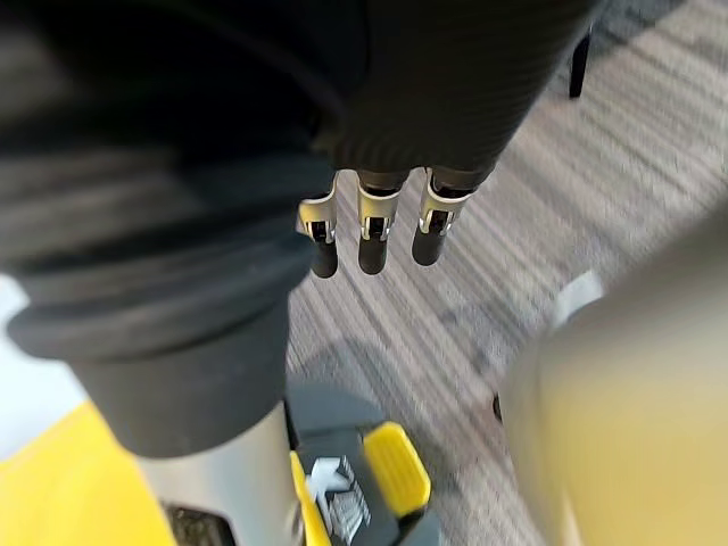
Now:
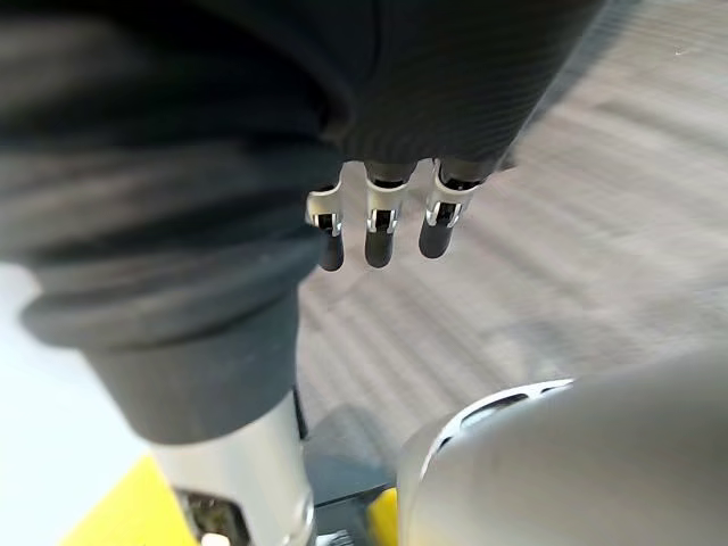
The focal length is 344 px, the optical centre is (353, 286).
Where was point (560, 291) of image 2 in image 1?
[599, 246]
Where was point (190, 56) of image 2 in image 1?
on the gripper
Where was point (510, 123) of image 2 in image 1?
on the gripper
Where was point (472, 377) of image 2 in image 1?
[488, 323]
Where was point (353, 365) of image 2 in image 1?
[360, 298]
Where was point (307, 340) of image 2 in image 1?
hidden
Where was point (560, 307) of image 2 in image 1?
[595, 262]
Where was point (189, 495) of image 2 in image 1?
on the gripper
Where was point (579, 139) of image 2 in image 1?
[649, 82]
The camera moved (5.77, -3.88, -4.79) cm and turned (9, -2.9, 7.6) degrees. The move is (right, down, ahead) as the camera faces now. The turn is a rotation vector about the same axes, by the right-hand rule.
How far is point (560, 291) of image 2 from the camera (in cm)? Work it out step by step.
In image 1: (599, 246)
Lens distortion: small
Without the rotation = (599, 246) rotated by (-9, 2.9, -7.6) degrees = (619, 265)
Shift in x = 619 − 560 = 59 px
Pixels from centre = 619 − 353 = 266 px
Depth = (focal length × move right − pixels from centre × move ahead) ÷ shift = (344 × 5.77 − 266 × (-4.79)) ÷ 59 = (1984.88 − (-1274.14)) ÷ 59 = 3259.02 ÷ 59 = 55.2 cm
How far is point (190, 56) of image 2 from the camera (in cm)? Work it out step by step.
In image 1: it moves with the camera, so can't triangulate
Depth ≈ 3.7 cm
